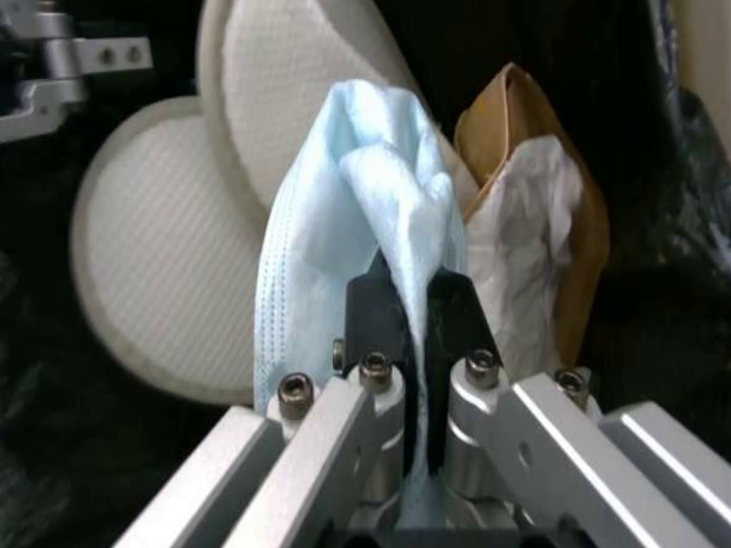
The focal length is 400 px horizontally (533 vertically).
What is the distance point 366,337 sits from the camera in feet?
0.336

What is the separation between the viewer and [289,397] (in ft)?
0.276

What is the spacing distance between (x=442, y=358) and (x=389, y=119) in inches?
2.55

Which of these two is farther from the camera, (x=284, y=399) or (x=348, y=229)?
(x=348, y=229)

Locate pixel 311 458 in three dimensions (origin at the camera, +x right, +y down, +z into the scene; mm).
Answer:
(-9, 23, 68)

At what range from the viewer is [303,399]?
84 millimetres

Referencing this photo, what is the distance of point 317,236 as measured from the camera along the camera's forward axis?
0.128 metres

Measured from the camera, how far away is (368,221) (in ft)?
0.429

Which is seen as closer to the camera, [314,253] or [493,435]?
[493,435]

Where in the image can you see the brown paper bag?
[578,221]

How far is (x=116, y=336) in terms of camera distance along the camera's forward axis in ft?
0.596

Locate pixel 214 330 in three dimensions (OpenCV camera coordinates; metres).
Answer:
(-0.075, 0.021, 0.201)

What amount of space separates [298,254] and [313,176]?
1.9cm

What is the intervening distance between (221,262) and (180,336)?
33 millimetres

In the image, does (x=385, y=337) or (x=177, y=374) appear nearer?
(x=385, y=337)

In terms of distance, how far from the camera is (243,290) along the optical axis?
0.204 metres

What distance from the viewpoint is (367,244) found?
0.434 ft
